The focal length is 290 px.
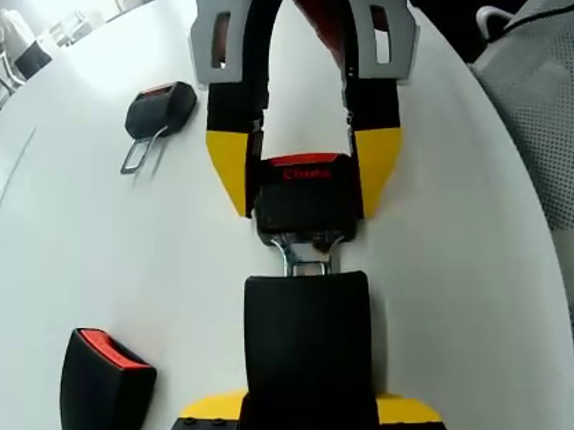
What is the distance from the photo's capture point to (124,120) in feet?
0.814

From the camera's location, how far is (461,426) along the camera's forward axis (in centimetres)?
9.7

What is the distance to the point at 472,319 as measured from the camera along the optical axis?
0.403 feet

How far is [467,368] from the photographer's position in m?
0.111

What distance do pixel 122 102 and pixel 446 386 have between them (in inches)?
14.54

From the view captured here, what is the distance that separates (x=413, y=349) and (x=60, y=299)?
24.2 cm

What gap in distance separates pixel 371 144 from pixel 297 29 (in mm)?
231

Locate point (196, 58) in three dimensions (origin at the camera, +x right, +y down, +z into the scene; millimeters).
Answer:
(-42, -73, 117)

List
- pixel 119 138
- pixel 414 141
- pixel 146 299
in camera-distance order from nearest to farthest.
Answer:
pixel 146 299
pixel 414 141
pixel 119 138

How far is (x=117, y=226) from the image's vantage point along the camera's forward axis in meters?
0.186

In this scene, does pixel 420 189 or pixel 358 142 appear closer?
pixel 358 142

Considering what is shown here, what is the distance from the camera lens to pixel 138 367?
12.3cm

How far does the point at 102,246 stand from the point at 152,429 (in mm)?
129

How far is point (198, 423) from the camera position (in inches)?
2.82

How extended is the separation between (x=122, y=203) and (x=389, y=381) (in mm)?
211

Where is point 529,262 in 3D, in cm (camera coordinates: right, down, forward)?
(14.5, 2.3, 13.0)

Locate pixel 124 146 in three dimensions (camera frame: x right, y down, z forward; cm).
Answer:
(-14.4, -6.5, 22.7)

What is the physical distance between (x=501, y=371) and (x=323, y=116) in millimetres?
199

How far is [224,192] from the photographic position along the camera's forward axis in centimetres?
18.3

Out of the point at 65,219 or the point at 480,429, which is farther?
the point at 65,219

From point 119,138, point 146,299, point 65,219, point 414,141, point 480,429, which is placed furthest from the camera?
point 119,138

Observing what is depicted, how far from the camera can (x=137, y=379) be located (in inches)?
4.67

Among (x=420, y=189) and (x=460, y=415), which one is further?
(x=420, y=189)
